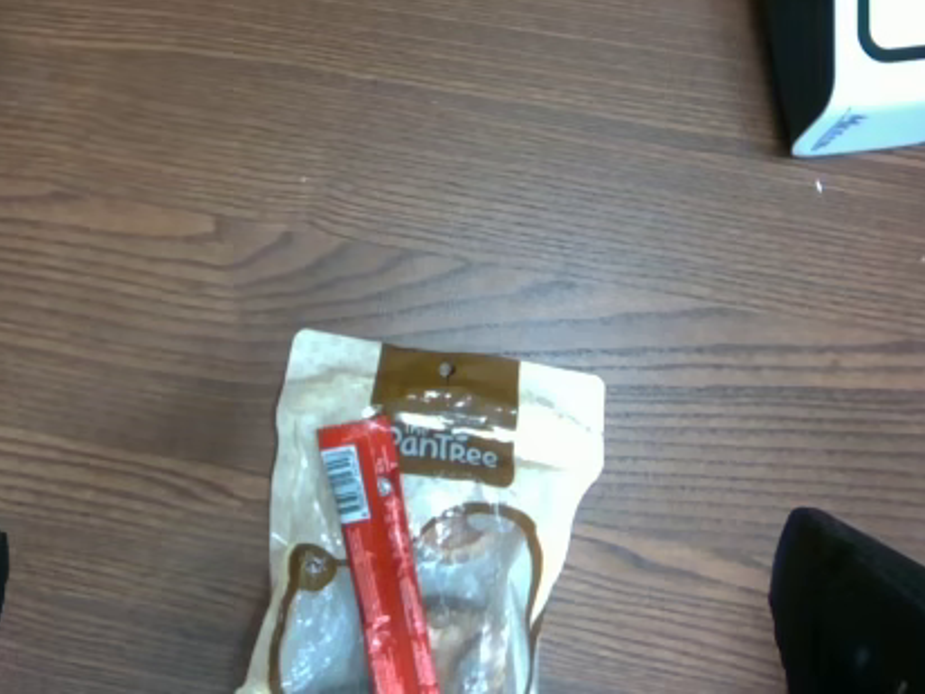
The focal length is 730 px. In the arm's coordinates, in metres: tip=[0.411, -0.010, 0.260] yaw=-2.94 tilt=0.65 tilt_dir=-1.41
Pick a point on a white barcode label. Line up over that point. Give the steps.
White barcode label: at (342, 481)
Going straight down, the gripper lands at: (357, 470)
Gap right in the image ≈ -0.006 m
Gap up in the image ≈ -0.005 m
Image right, in the arm's axes = (cos(yaw), sin(yaw)) = (cos(-2.94), sin(-2.94)) = (-0.980, -0.200)
Image up, in the arm's axes = (-sin(yaw), cos(yaw)) = (0.200, -0.980)
Move = gap right * image right + gap up * image up = -0.006 * (-0.980, -0.200) + (-0.005) * (0.200, -0.980) = (0.005, 0.006) m
New position = tip + move = (0.411, -0.010) + (0.005, 0.006) = (0.416, -0.004) m
Length of the move = sqrt(0.005^2 + 0.006^2) = 0.008 m
Lined up already (within 0.02 m)? 0.008 < 0.02, so yes
